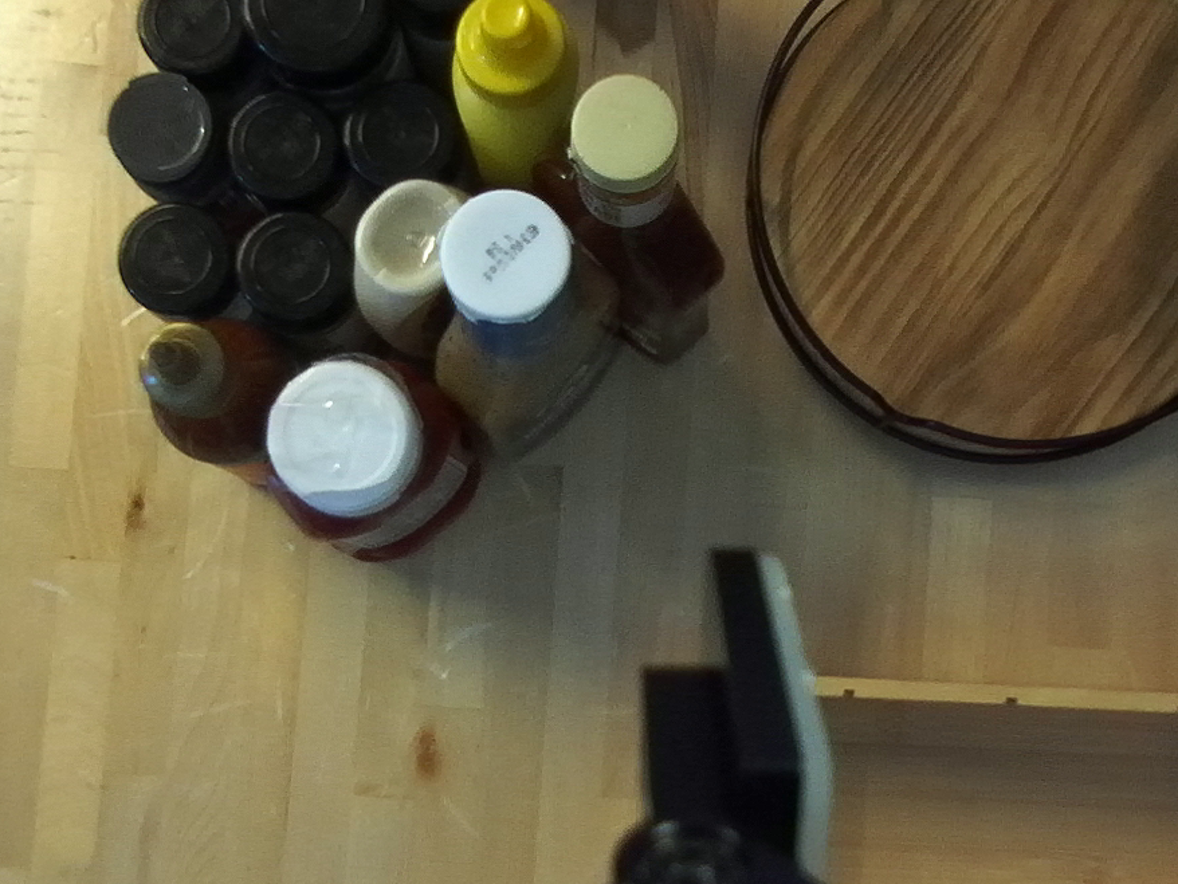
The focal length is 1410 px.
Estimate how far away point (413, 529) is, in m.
0.588
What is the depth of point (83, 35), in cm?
65.8
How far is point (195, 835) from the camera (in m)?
0.636
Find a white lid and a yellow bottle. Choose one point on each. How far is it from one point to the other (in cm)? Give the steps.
White lid: at (341, 429), depth ~ 49.4 cm
Yellow bottle: at (511, 38), depth ~ 49.8 cm
Difference in the image plane ~ 15.1 cm
Depth difference = 49.8 - 49.4 = 0.4 cm
Distance = sqrt(difference in the image plane**2 + depth difference**2) = sqrt(15.1**2 + 0.4**2) = 15.1 cm
